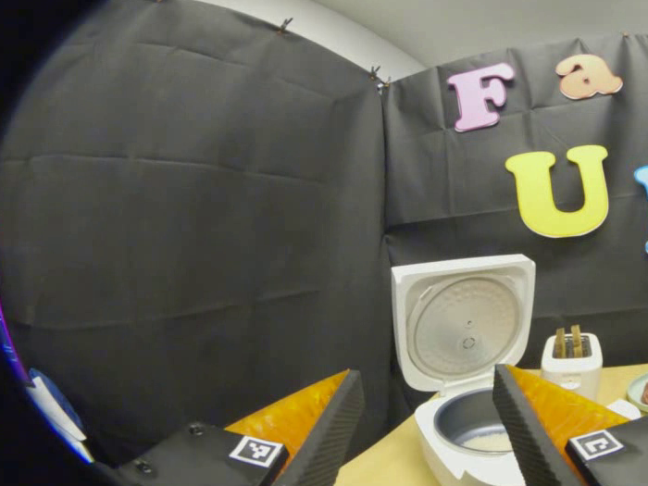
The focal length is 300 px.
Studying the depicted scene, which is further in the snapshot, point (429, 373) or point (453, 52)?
point (453, 52)

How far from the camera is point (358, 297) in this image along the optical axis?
107.0 centimetres

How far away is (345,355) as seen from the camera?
985 mm

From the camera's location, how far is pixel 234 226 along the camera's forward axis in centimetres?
81.0

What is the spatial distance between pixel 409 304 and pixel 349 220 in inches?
27.92

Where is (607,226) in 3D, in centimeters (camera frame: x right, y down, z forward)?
(78.9, -5.8, 54.9)

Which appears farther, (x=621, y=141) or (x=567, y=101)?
(x=567, y=101)

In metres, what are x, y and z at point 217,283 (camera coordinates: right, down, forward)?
(-0.294, 0.119, 0.756)

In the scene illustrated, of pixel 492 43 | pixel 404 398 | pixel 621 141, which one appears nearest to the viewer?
pixel 621 141

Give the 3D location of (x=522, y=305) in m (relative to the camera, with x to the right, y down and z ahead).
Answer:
(0.331, 0.125, 0.410)

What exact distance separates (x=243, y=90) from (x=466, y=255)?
996 millimetres

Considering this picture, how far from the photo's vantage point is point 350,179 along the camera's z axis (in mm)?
1130

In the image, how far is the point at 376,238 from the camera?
1.185 metres

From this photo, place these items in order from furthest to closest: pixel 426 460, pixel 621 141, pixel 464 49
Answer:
pixel 464 49
pixel 621 141
pixel 426 460

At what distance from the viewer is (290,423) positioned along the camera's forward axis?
0.095 metres

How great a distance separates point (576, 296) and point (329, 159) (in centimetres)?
100.3

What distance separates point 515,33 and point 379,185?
242.4 centimetres

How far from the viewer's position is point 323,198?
3.387 ft

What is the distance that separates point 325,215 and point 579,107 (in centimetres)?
99.9

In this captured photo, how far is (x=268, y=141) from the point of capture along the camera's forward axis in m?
0.902

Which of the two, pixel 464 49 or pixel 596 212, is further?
pixel 464 49

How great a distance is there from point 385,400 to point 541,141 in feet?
4.204

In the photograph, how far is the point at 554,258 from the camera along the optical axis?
68.4cm
